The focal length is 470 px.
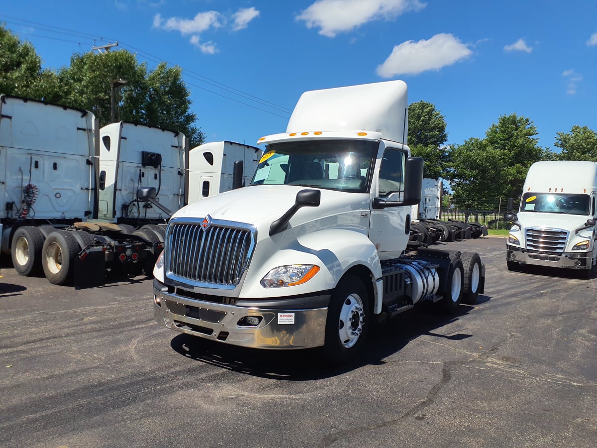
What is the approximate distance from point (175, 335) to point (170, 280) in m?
1.33

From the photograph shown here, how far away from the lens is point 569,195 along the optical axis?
13.6 meters

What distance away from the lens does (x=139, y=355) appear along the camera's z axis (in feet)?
17.0

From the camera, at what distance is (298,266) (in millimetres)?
4473

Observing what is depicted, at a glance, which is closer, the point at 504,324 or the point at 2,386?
the point at 2,386

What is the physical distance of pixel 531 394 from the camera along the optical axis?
4.48 metres

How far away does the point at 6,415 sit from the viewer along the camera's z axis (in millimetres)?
3672

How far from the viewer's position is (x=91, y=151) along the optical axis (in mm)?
11148

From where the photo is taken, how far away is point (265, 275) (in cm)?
441

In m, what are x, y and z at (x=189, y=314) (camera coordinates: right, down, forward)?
(-1.07, 0.89, 4.65)

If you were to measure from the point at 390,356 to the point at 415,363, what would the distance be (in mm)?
311

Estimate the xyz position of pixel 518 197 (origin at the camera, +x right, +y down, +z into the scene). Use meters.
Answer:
(17.62, -2.13, 37.81)

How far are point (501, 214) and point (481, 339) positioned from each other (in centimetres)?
3140

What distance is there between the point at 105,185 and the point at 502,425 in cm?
1092

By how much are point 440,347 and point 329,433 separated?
2.79 metres

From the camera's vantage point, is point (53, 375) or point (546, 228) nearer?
point (53, 375)

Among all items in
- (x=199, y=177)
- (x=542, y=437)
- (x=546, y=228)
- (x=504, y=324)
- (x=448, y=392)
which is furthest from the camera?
(x=199, y=177)

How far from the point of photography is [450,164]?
37344mm

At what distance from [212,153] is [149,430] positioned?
1303 centimetres

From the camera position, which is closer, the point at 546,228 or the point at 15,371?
the point at 15,371

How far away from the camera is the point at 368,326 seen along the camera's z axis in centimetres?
544

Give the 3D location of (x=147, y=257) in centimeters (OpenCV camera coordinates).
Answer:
(-317, 69, 991)

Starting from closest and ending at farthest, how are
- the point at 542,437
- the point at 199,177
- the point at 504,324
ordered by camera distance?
the point at 542,437, the point at 504,324, the point at 199,177
